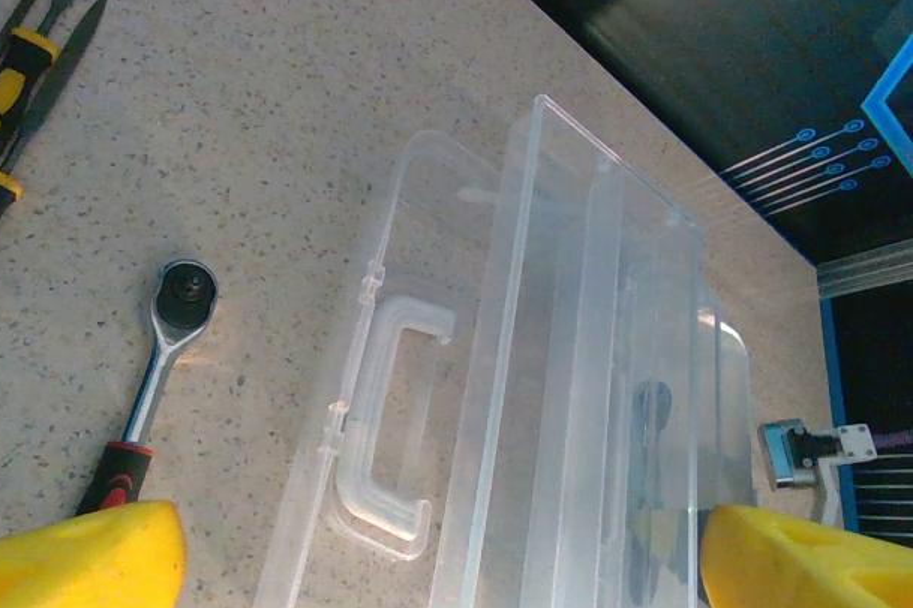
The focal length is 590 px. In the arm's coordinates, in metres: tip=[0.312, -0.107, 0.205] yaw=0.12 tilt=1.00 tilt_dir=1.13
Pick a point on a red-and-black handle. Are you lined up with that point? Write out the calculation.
Red-and-black handle: pixel (116, 479)
Going straight down, the gripper lands at: (142, 520)
Gap right in the picture ≈ -0.015 m
Gap up in the picture ≈ 0.015 m
Picture right, in the arm's axes = (cos(yaw), sin(yaw)) = (cos(0.12), sin(0.12)) = (0.993, 0.120)
Picture up, in the arm's axes = (-sin(yaw), cos(yaw)) = (-0.120, 0.993)
Move = gap right × picture right + gap up × picture up = -0.015 × (0.993, 0.120) + 0.015 × (-0.120, 0.993) = (-0.017, 0.013) m
Goal = tip + move = (0.312, -0.107) + (-0.017, 0.013) = (0.295, -0.094) m
Length of the move = √((-0.017)² + 0.013²) = 0.021 m
Lined up (within 0.02 m)? 0.021 ≥ 0.02, so no
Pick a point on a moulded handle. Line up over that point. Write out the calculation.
Moulded handle: pixel (365, 424)
Going straight down, the gripper lands at: (142, 520)
Gap right in the picture ≈ 0.097 m
Gap up in the picture ≈ 0.048 m
Picture right, in the arm's axes = (cos(yaw), sin(yaw)) = (cos(0.12), sin(0.12)) = (0.993, 0.120)
Picture up, in the arm's axes = (-sin(yaw), cos(yaw)) = (-0.120, 0.993)
Move = gap right × picture right + gap up × picture up = 0.097 × (0.993, 0.120) + 0.048 × (-0.120, 0.993) = (0.091, 0.059) m
Goal = tip + move = (0.312, -0.107) + (0.091, 0.059) = (0.403, -0.048) m
Length of the move = √(0.091² + 0.059²) = 0.108 m
Lined up to begin with (within 0.02 m)? 0.108 ≥ 0.02, so no
